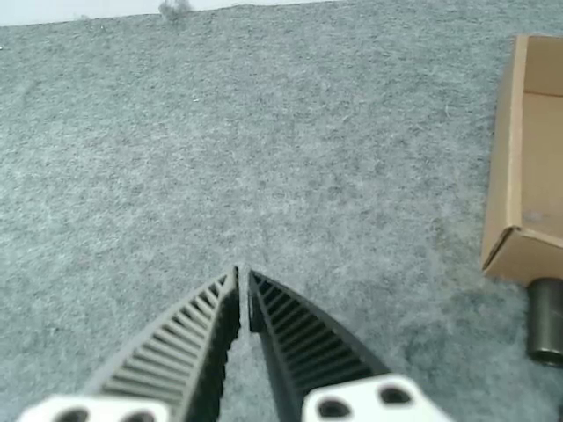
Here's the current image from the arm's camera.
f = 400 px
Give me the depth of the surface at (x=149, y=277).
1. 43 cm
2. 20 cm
2. 20 cm

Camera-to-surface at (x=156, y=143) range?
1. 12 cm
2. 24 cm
2. 24 cm

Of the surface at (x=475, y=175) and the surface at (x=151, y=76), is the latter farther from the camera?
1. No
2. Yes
2. Yes

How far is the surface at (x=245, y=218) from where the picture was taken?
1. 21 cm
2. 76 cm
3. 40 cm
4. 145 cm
1. 21 cm

